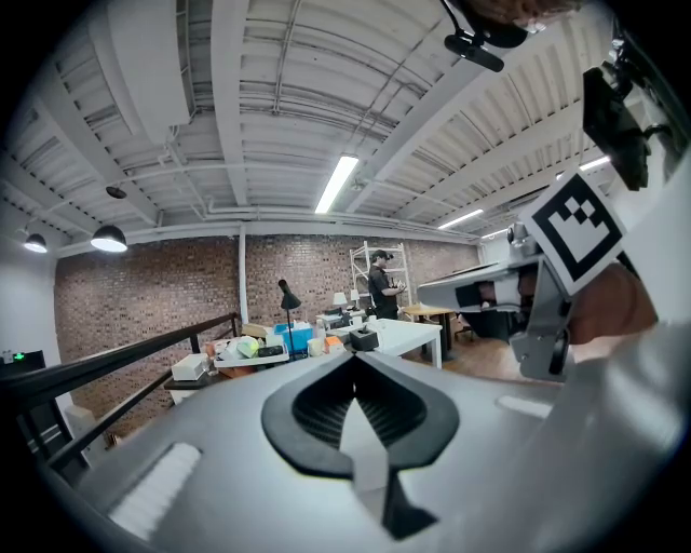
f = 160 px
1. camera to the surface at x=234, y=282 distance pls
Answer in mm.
2498 millimeters
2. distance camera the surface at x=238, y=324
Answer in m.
2.389 meters
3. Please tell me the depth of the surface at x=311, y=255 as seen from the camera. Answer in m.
3.165 meters
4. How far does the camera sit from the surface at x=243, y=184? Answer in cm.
197.8 centimeters
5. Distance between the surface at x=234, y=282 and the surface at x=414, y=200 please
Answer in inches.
158.4 inches
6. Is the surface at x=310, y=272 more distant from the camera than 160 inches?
no
